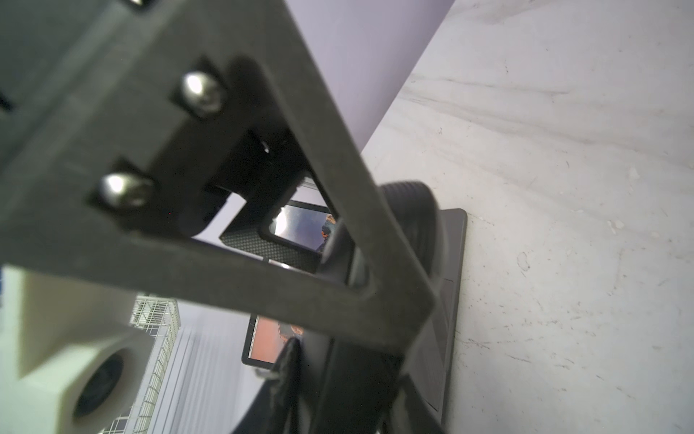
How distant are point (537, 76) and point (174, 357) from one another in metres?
0.661

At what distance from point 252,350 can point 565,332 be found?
46.1 centimetres

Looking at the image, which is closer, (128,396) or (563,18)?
(128,396)

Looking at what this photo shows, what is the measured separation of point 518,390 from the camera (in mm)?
214

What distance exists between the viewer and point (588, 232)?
194 mm

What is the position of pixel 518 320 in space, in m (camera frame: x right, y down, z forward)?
(0.164, 0.093, 0.226)

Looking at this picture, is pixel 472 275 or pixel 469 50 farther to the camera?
pixel 469 50

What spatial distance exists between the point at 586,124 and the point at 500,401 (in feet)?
0.803

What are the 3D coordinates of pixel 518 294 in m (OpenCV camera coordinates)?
(0.168, 0.071, 0.231)

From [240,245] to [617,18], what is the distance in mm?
341

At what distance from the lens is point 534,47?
0.881ft

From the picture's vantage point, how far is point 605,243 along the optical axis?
0.184m

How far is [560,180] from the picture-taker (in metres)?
0.219

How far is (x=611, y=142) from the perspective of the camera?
193 mm

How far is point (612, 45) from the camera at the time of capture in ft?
0.674

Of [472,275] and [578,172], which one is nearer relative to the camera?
[578,172]

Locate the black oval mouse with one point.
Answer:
[412, 203]

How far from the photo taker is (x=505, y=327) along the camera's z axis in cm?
23.5
